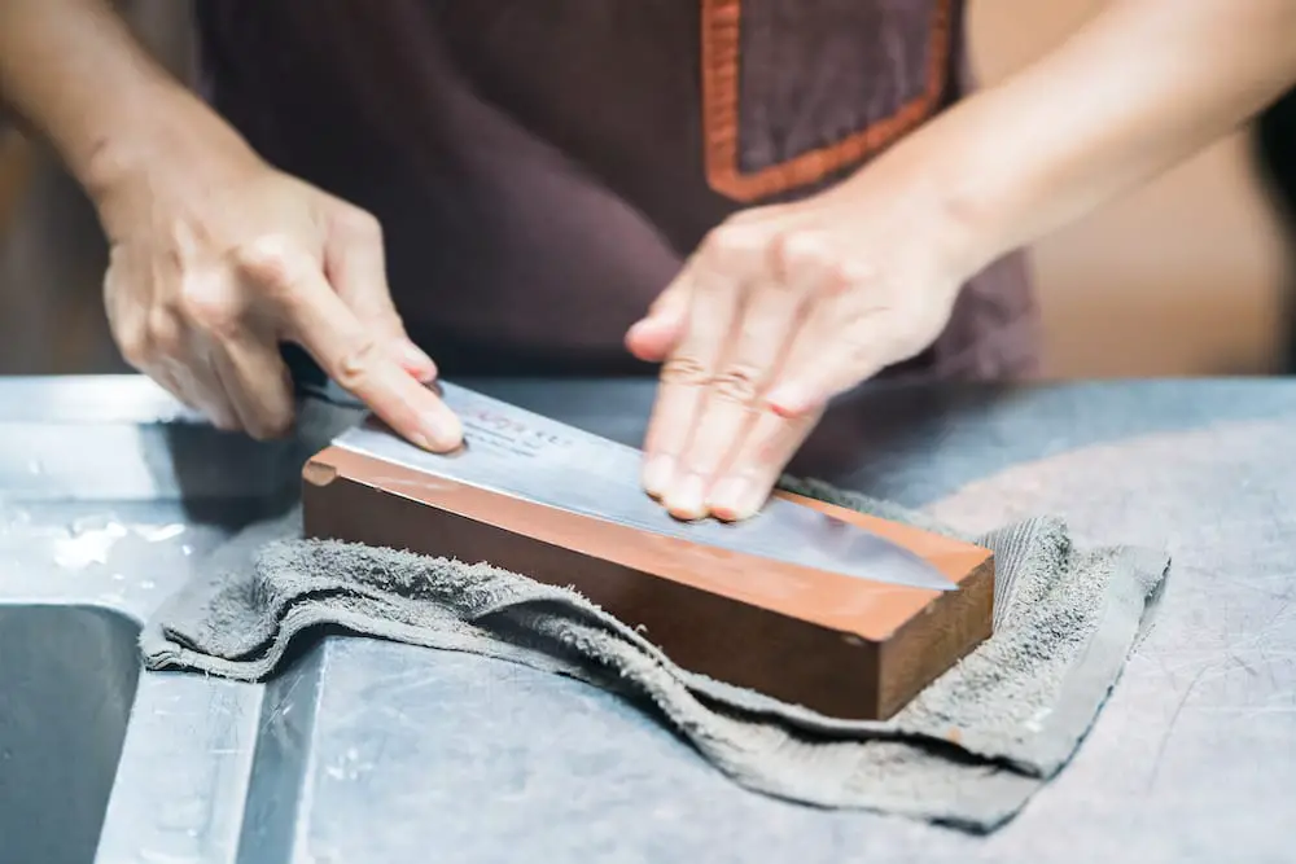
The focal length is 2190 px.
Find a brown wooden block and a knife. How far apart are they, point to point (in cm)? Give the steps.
Brown wooden block: pixel (687, 587), depth ≈ 61.9 cm
Knife: pixel (612, 486), depth ≈ 67.1 cm
Gap across the image ≈ 3.5 cm
Depth gap = 67.1 - 61.9 = 5.2 cm
Distance = √(gap across the image² + depth gap²) = √(3.5² + 5.2²) = 6.3 cm
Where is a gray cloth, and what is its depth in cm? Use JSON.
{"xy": [725, 724], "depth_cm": 61.1}
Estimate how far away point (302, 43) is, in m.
0.85
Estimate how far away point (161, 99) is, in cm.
78.9
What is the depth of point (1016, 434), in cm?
80.1
